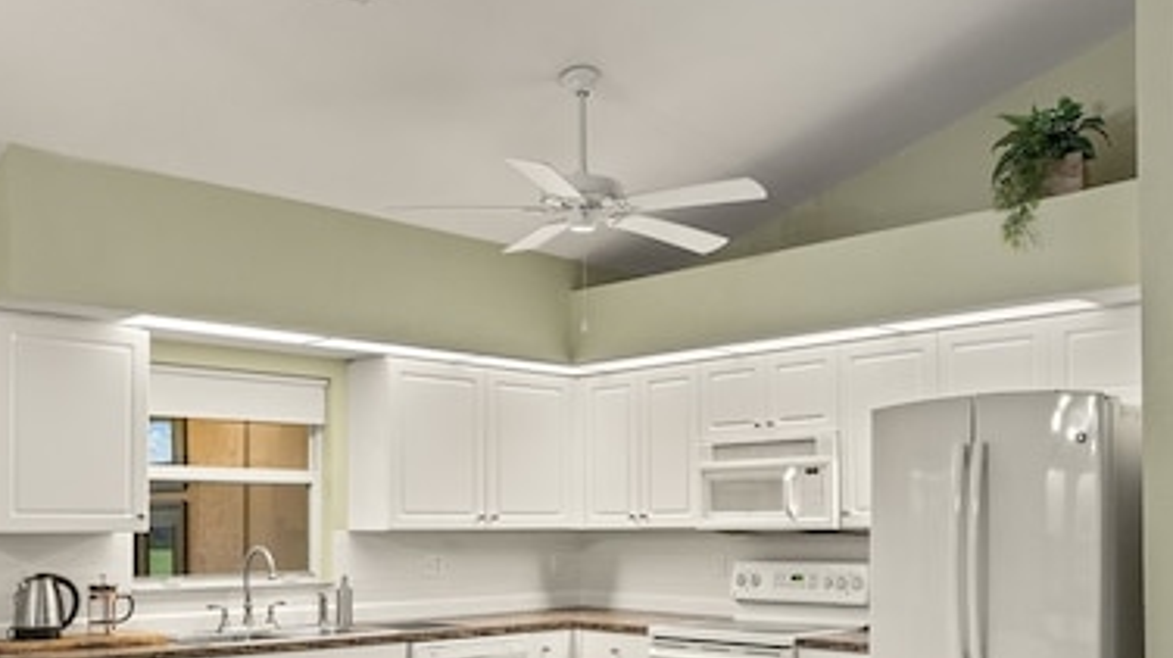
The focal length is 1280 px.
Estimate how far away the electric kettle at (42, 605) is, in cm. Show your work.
Edges: (12, 604), (82, 604)
True size ≈ 24.5 cm
Apparent size = 82 - 12 = 70 px
Depth = focal length · true size / apparent size = 1280 · 24.5 / 70 = 448.0 cm
